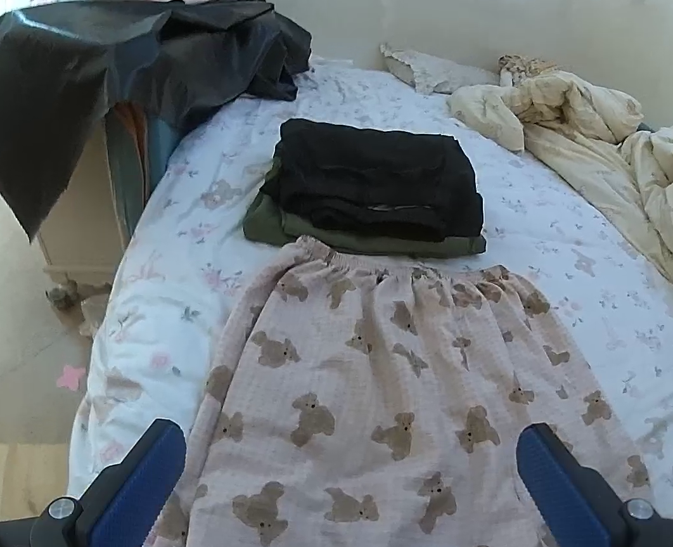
**Question:** Quick one: point (628, 68) nearer the lens than the bed seen at (570, 211)? Return a boolean.
**Answer:** False

**Question:** What's the camera's distance to point (466, 364)?
**Answer:** Maybe 36.9 cm.

**Question:** Tell me: point (426, 380) or point (137, 135), which is nearer the camera?
**Answer:** Point (426, 380).

**Question:** For this image, determine the depth of point (344, 239).
**Answer:** 49.2 cm, roughly.

**Question:** From the camera, how far is point (521, 44)?
**Answer:** I'd say 144.2 cm.

**Question:** Could you estimate how far point (157, 403) is from the camera?
**Answer:** Point (157, 403) sits about 28.0 cm away.

